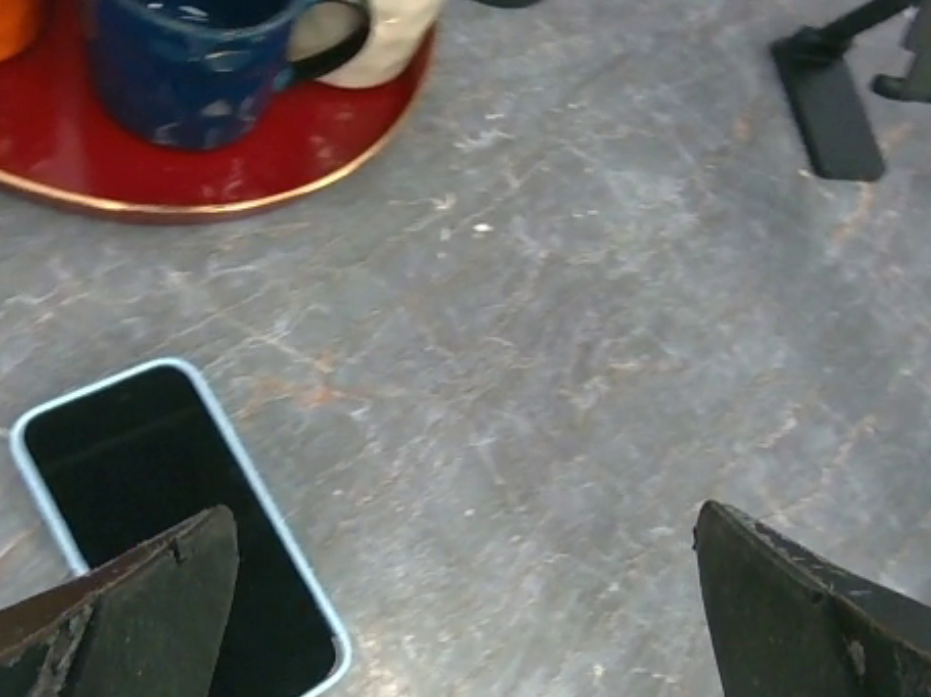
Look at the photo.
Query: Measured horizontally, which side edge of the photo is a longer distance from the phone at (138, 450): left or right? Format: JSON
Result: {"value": "right"}
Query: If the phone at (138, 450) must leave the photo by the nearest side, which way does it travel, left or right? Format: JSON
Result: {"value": "left"}
